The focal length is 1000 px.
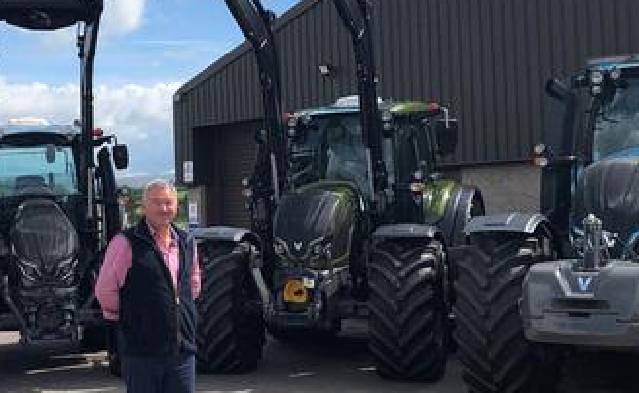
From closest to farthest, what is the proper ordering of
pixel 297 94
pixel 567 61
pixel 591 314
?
pixel 591 314
pixel 567 61
pixel 297 94

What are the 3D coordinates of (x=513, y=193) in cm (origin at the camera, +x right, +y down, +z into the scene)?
(270, -4, 1448)

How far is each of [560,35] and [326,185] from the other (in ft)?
18.1

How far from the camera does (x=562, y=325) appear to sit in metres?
6.83

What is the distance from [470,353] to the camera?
7.72 metres

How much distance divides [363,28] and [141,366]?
5806 millimetres

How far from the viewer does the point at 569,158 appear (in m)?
9.17

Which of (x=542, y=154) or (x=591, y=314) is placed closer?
(x=591, y=314)

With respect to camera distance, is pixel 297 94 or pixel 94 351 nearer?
pixel 94 351

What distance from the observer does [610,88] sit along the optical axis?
901 centimetres

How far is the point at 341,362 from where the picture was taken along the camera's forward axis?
33.7 ft

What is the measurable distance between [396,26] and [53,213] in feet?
27.2

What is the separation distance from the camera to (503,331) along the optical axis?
7.56 m

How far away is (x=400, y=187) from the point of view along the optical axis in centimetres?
1023

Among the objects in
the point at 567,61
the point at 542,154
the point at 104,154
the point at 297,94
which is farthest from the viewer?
the point at 297,94

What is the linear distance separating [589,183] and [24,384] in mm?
5303

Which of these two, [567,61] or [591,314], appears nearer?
[591,314]

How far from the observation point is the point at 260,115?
18318 mm

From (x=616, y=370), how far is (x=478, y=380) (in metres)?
2.26

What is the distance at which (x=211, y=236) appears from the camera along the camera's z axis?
30.6ft

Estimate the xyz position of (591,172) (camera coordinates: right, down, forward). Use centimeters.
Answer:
(208, -19, 803)

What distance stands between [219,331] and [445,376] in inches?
81.8

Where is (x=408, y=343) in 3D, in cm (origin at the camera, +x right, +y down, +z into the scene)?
(74, 124, 862)
